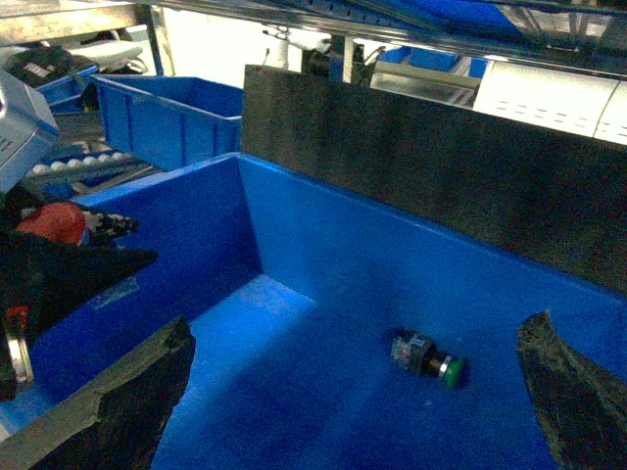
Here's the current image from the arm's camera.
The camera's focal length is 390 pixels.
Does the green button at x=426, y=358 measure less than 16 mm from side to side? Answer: no
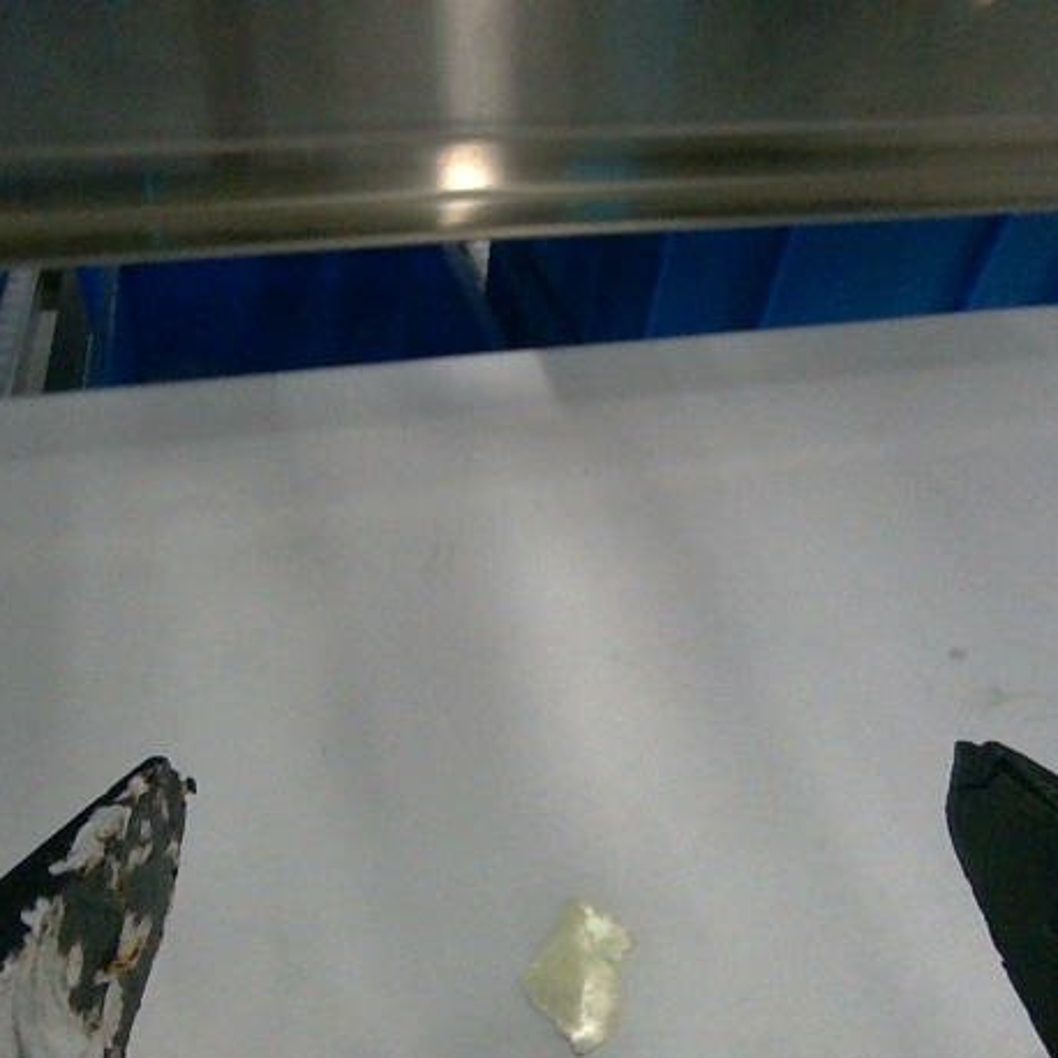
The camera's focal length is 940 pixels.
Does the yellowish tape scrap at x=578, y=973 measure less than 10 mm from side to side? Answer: no
